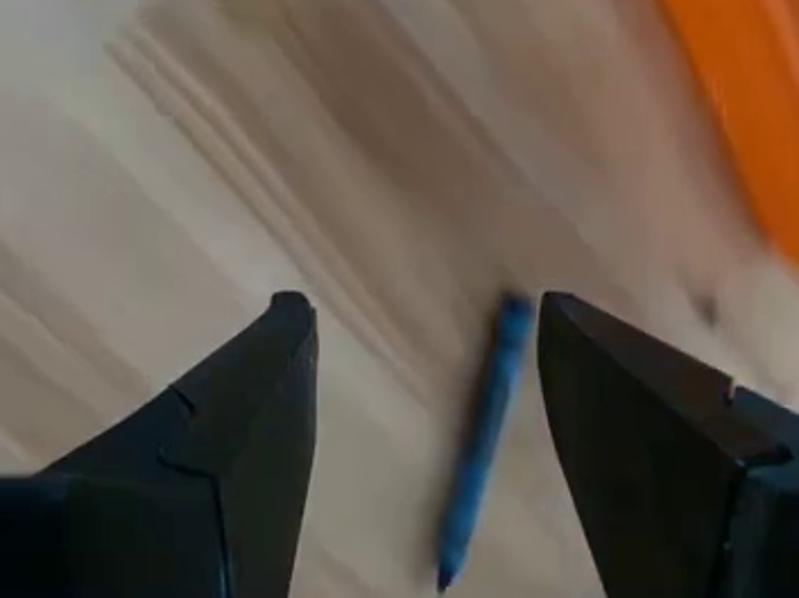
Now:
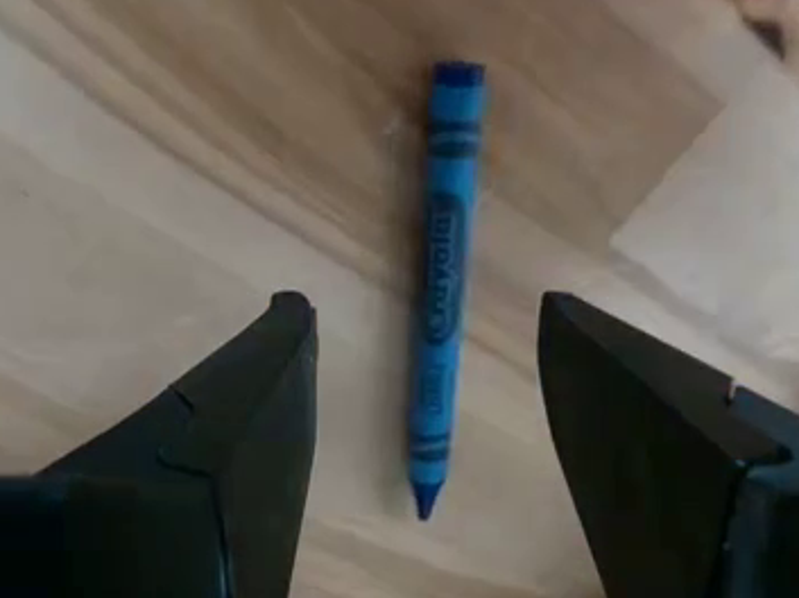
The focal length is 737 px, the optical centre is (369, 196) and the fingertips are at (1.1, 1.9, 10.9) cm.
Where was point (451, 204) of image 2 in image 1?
[501, 379]
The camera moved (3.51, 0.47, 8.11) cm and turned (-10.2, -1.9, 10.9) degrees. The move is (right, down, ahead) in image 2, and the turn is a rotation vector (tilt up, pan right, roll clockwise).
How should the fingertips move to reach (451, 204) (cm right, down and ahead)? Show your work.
In image 1: (501, 379)
Lens distortion: small
Corrected for the turn = (501, 379) rotated by (10.2, 1.9, -10.9) degrees = (542, 216)
Shift in x = 542 - 451 = 91 px
Pixels from centre = 542 - 369 = 173 px
Depth = (focal length * move right - pixels from centre * move ahead) / shift = (737 * 3.51 - 173 * 8.11) / 91 = (2586.87 - 1403.03) / 91 = 1183.84 / 91 = 13.0 cm
Right of the camera = (x - centre x) * depth / focal length = (451 - 369) * 13.0 / 737 = 1.4 cm
Down from the camera = (y - centre y) * depth / focal length = (204 - 196) * 13.0 / 737 = 0.1 cm
From the fingertips = (right, down, depth) - fingertips = (1.4, 0.1, 13.0) - (1.1, 1.9, 10.9) = (0.3, -1.8, 2.1) cm
Between the fingers? no
